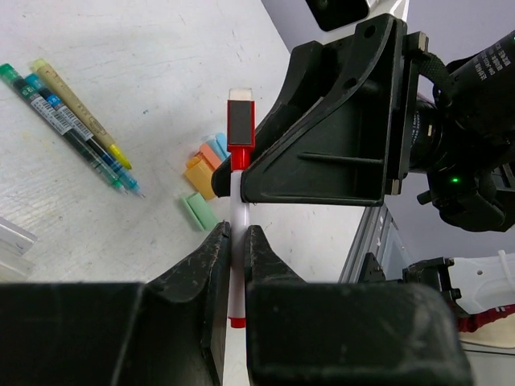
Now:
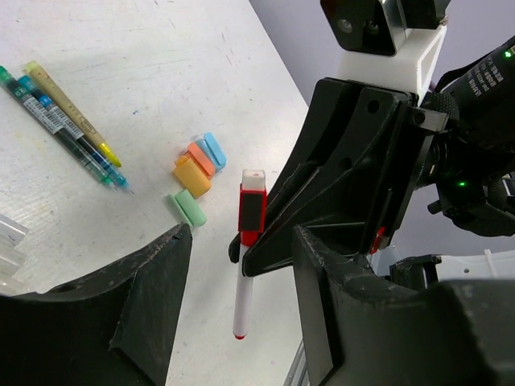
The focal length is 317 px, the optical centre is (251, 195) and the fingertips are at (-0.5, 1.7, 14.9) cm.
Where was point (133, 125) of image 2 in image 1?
[144, 126]
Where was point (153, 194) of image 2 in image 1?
[164, 197]
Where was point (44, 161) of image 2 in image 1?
[53, 163]
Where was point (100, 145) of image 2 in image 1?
[110, 146]
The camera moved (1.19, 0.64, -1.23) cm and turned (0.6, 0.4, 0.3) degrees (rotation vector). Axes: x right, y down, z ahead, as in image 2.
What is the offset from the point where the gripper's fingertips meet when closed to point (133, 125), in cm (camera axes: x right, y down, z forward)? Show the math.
In image 1: (144, 126)
Lens distortion: small
With the camera's turn undone = (144, 126) rotated by (-0.6, -0.4, -0.3) degrees = (141, 130)
Shift in x = 141 - 133 = 8 px, too small to triangulate
Estimated depth: about 31.8 cm
Right of the camera = (x - centre x) * depth / focal length = (133 - 251) * 31.8 / 317 = -11.8 cm
Down from the camera = (y - centre y) * depth / focal length = (125 - 195) * 31.8 / 317 = -7.0 cm
Offset = (right, down, depth) - fingertips = (-11.8, -7.0, 31.8) - (-0.5, 1.7, 14.9) = (-11.3, -8.7, 16.9) cm
Between the fingers? no
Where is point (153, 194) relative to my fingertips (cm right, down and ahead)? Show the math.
In image 1: (164, 197)
Lens distortion: small
With the camera's turn undone = (164, 197) rotated by (-0.6, -0.4, -0.3) degrees = (162, 201)
Shift in x = 162 - 153 = 9 px, too small to triangulate
Estimated depth: about 30.9 cm
Right of the camera = (x - centre x) * depth / focal length = (153 - 251) * 30.9 / 317 = -9.6 cm
Down from the camera = (y - centre y) * depth / focal length = (194 - 195) * 30.9 / 317 = -0.1 cm
Offset = (right, down, depth) - fingertips = (-9.6, -0.1, 30.9) - (-0.5, 1.7, 14.9) = (-9.1, -1.8, 16.0) cm
Between the fingers? no
